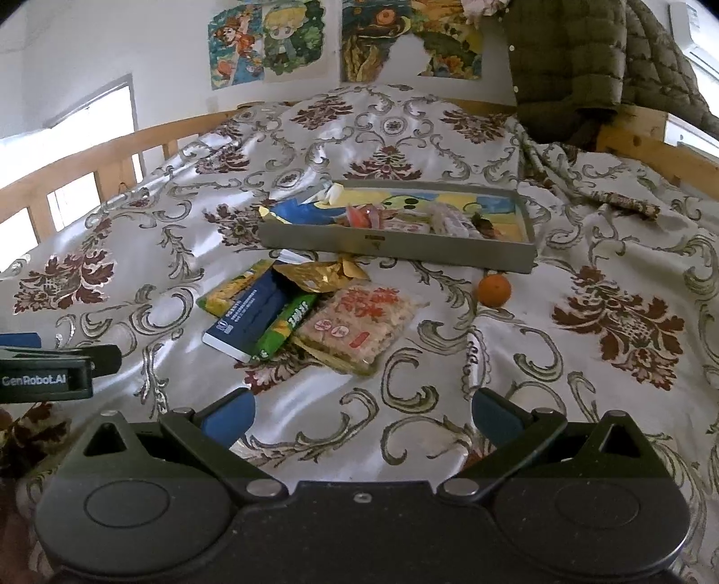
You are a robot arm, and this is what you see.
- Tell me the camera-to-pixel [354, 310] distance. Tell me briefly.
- The distance between the lens and pixel [354, 310] is 298 millimeters.
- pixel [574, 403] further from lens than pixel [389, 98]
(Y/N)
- N
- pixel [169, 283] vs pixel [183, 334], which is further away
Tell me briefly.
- Between pixel [169, 283] and pixel [183, 334], the object deeper in the scene is pixel [169, 283].
